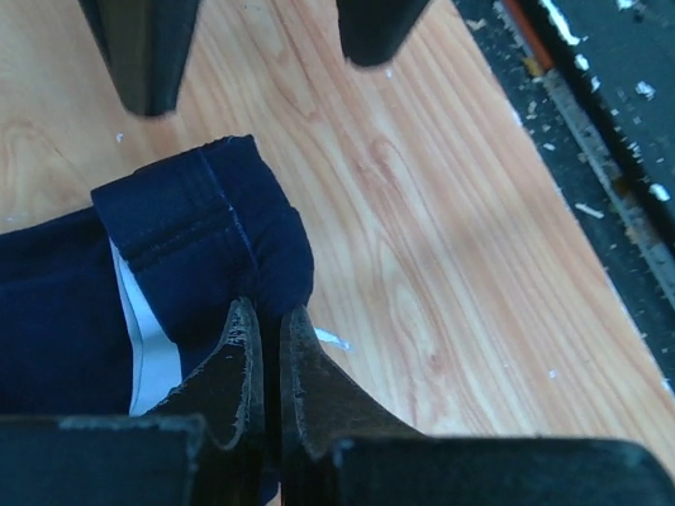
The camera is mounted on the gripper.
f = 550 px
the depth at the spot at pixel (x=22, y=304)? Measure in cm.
around 13.4 centimetres
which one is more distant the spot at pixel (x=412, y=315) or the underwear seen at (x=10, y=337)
the spot at pixel (x=412, y=315)
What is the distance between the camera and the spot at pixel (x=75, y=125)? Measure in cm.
around 16.8 centimetres
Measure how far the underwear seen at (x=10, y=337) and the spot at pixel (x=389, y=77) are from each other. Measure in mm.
around 151 millimetres
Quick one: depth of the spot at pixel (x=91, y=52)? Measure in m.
around 0.176 metres
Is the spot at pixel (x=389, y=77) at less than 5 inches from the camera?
no
